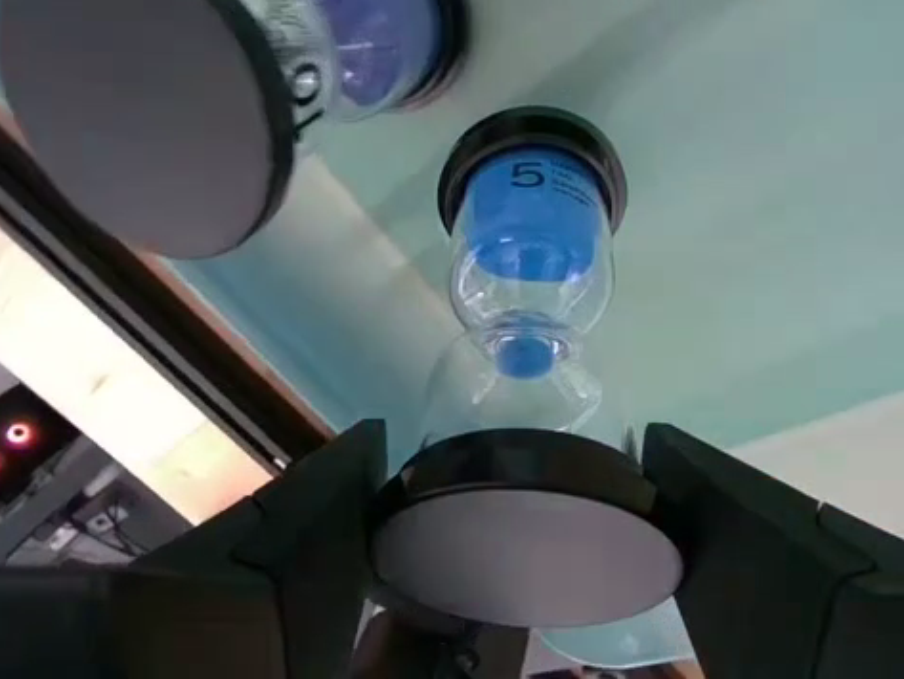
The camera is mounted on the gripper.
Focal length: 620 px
I need the distance between the fingertips and the blue sand timer @ (528, 259).
4 cm

